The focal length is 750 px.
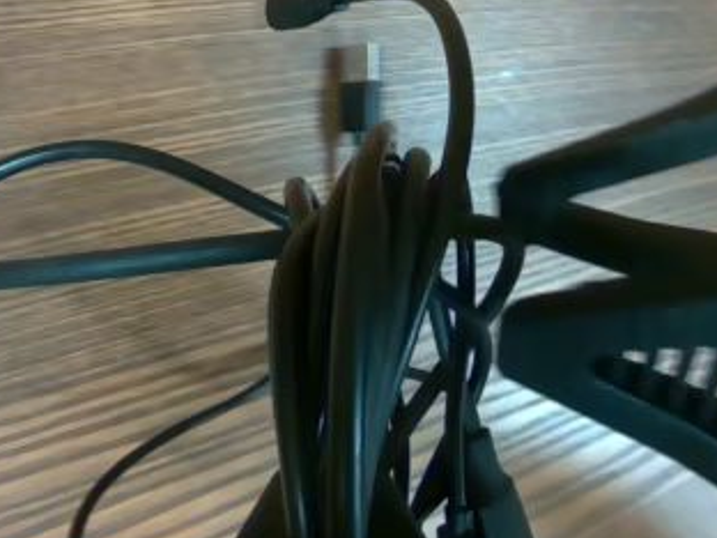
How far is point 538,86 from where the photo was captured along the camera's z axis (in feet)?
0.943

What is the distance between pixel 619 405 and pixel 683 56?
25.1 cm

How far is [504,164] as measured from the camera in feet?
0.935

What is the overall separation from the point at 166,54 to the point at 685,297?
0.534 ft

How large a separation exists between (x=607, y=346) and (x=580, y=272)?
20.3cm

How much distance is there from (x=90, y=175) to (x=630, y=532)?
0.296 metres

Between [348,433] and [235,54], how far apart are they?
0.594ft

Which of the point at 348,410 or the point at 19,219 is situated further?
the point at 19,219

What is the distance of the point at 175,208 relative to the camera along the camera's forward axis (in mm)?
224

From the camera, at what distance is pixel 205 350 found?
0.236m

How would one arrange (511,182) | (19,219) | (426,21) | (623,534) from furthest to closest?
1. (623,534)
2. (426,21)
3. (19,219)
4. (511,182)

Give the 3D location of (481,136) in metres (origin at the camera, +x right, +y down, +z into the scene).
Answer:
(0.046, -0.049, 0.278)

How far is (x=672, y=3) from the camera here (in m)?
0.317

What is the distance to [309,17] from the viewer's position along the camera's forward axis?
231 millimetres

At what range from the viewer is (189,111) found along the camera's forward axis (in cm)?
22.2

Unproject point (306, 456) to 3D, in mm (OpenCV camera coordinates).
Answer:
(-5, 17, 68)

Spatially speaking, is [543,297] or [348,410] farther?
[543,297]

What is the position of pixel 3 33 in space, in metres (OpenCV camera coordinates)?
(-0.094, -0.063, 0.193)

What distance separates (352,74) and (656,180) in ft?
0.521

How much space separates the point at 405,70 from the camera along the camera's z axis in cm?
25.7

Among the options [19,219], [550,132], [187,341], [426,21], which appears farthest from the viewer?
[550,132]

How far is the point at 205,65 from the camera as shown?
222 millimetres

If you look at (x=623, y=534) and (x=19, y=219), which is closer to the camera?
(x=19, y=219)
